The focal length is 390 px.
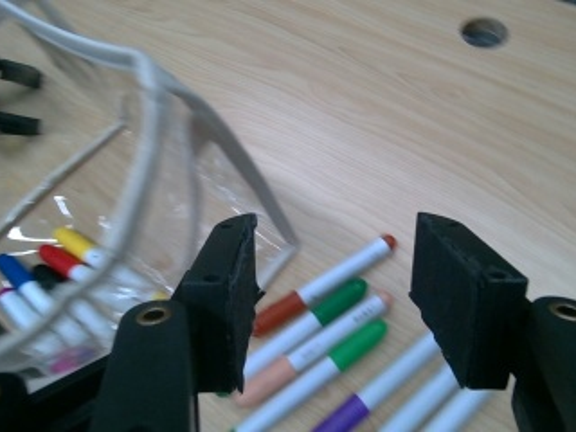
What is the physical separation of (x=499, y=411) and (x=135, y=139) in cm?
39.5

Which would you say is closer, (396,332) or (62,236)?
(396,332)

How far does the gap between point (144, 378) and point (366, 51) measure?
433 millimetres

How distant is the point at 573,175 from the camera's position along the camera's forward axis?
32.5 centimetres

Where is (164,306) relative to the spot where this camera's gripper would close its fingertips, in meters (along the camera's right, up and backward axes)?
(-0.035, -0.008, 0.041)

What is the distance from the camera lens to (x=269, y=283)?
31.5 centimetres

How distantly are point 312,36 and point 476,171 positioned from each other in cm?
23.9

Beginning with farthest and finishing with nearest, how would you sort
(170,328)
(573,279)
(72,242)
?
(72,242), (573,279), (170,328)

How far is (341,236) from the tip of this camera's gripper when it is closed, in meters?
0.219

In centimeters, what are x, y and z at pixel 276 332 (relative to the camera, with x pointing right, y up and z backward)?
(-0.9, -8.8, -29.6)

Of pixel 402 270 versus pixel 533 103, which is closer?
pixel 402 270

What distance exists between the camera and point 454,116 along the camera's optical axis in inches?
14.52

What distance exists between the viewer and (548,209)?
0.314 m

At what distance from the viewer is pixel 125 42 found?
48.0 centimetres

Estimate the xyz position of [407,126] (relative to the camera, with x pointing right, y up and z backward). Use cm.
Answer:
(11.5, 8.5, -37.0)

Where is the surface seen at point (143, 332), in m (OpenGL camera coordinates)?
(-0.024, -0.019, -0.064)

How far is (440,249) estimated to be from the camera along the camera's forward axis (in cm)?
8.7

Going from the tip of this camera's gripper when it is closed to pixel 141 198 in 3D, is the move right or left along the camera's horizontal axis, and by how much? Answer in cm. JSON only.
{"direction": "left", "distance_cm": 6.1}

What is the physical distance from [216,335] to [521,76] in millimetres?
425

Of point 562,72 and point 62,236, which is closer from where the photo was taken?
point 62,236

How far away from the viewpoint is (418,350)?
10.54 inches

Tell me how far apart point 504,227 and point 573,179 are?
0.258 ft

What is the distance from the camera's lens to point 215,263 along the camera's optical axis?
0.263 feet

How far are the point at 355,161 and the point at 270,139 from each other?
0.086 m

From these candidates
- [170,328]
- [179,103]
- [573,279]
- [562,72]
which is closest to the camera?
[170,328]

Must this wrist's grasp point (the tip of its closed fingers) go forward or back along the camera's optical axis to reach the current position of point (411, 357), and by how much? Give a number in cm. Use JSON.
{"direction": "forward", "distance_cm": 15.4}

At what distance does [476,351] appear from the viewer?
7.3cm
